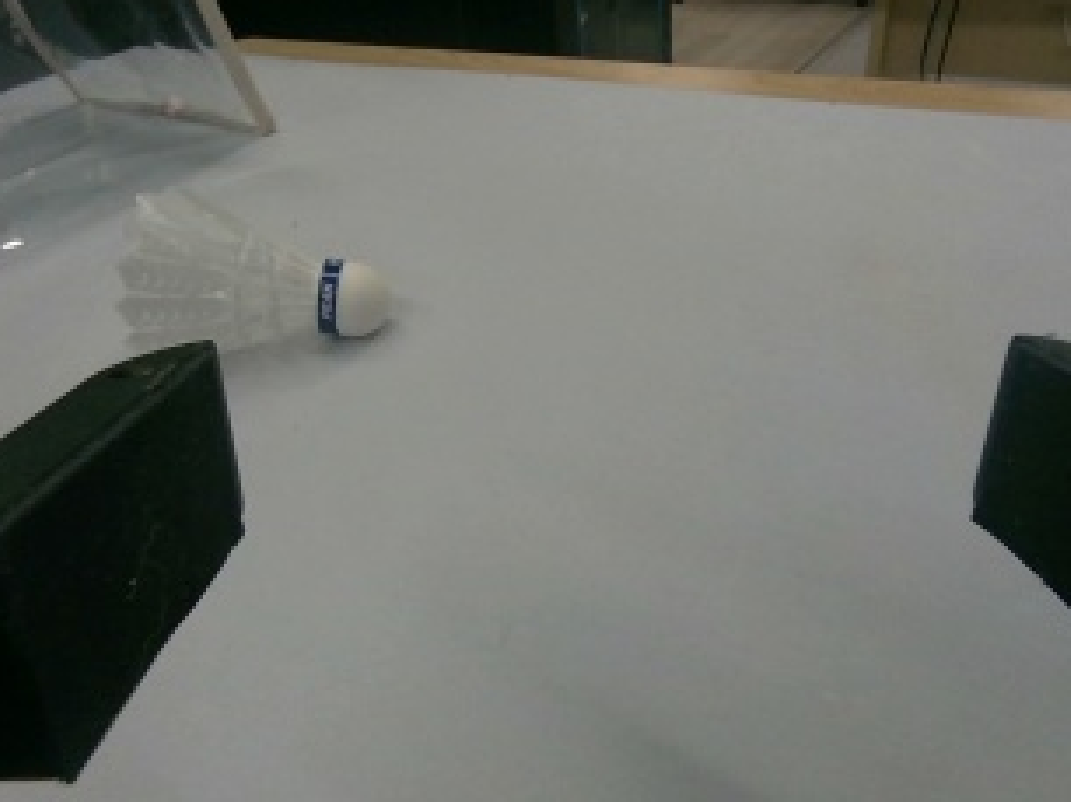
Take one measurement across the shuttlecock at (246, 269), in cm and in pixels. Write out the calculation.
Real size ≈ 8.8 cm
Edges: (120, 269), (376, 269)
Size in the image = 376 - 120 = 256 px
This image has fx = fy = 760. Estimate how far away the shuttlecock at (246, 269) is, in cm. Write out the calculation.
Depth = focal length * real size / size in the image = 760 * 8.8 / 256 = 26.1 cm
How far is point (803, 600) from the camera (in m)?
0.166
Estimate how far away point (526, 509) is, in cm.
19.7
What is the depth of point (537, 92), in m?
0.452
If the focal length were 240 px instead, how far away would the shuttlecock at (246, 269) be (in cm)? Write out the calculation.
Depth = focal length * real size / size in the image = 240 * 8.8 / 256 = 8.2 cm
